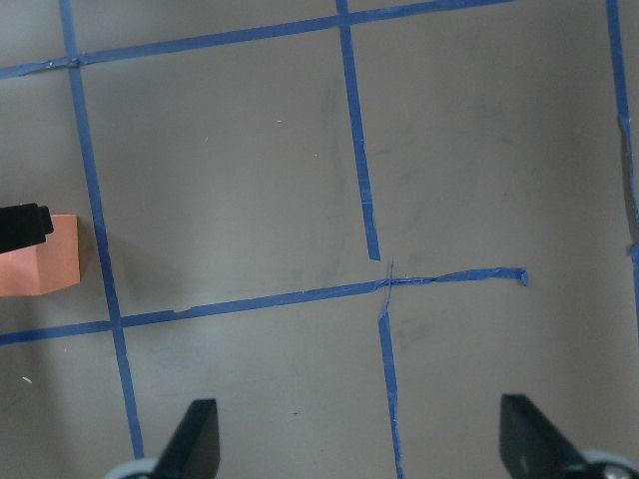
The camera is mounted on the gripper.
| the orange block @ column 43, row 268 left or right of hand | Left. |
